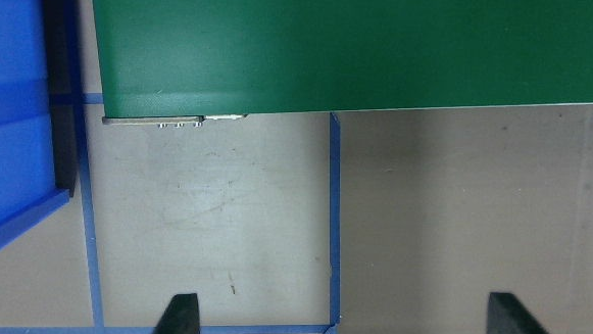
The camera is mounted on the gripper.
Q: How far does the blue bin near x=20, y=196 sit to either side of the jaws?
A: 10 inches to the left
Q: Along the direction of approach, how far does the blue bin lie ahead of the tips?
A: 9 inches
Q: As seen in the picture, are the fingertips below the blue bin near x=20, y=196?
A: yes
